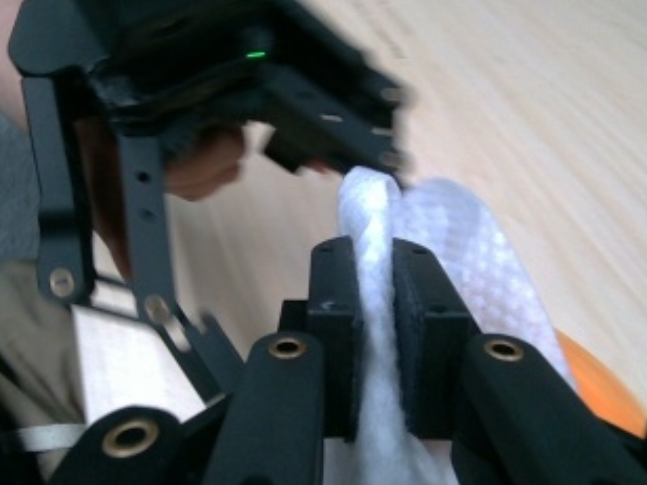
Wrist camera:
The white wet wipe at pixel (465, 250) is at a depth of 133 millimetres.
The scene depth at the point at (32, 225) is 1036 millimetres.
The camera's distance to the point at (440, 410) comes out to 76 millimetres.
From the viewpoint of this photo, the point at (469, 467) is 67 millimetres away.
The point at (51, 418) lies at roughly 273 millimetres from the camera.
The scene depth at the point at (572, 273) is 261 millimetres.
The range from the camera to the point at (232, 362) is 119 millimetres.
